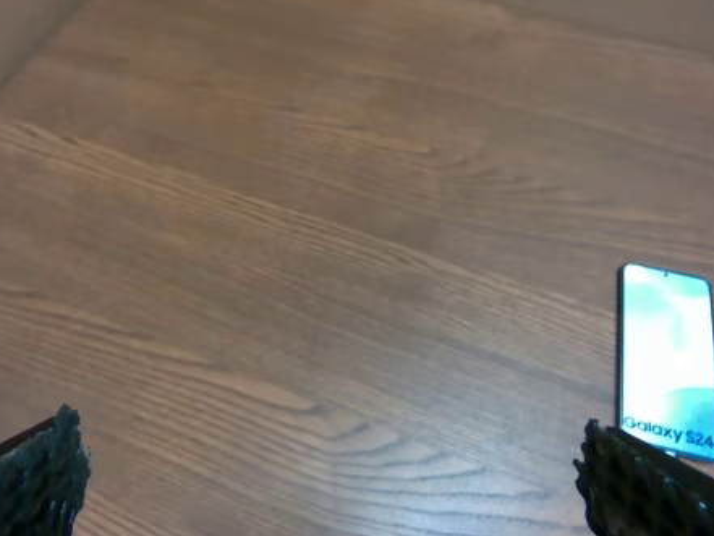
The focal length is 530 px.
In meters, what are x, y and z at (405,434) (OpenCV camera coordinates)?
(0.037, 0.128, 0.406)

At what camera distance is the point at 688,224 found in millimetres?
507

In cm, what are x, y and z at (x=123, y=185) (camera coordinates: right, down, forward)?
(-23.0, -8.1, 50.7)

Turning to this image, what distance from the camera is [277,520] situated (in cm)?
37.4

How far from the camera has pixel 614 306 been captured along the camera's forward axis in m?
0.463

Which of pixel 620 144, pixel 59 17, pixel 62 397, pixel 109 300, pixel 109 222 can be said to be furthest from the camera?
pixel 59 17

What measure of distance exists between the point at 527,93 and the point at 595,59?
0.342 feet

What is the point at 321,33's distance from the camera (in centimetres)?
62.1

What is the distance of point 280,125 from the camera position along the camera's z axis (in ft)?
1.804

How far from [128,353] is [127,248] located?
4.06 inches

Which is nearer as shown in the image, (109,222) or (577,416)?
(577,416)

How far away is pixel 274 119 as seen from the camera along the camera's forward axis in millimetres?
554

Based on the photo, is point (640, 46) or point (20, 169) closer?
point (20, 169)

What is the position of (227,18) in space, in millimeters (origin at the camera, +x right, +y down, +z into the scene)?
(-158, -304, 630)

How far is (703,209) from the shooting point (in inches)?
20.31

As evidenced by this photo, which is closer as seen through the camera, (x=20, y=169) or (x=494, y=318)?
(x=494, y=318)

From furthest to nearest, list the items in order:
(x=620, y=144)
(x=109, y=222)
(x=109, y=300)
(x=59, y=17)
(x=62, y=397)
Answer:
(x=59, y=17) > (x=620, y=144) > (x=109, y=222) > (x=109, y=300) > (x=62, y=397)

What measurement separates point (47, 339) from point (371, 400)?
275mm

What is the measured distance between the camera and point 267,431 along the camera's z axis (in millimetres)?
403

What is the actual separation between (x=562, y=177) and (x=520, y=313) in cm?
16.1

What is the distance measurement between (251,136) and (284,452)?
0.316 metres

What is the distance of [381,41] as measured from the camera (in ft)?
2.020

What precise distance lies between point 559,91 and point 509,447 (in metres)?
0.393
